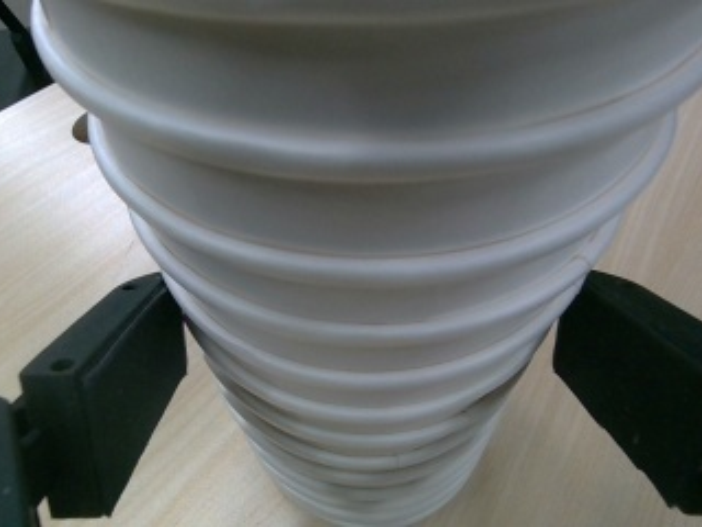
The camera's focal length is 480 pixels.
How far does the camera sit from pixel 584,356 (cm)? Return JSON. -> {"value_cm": 8.7}
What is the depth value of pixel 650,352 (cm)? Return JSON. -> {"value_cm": 7.2}
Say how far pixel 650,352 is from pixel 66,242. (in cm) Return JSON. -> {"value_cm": 26.7}
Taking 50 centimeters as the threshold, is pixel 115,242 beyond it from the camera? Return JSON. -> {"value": false}
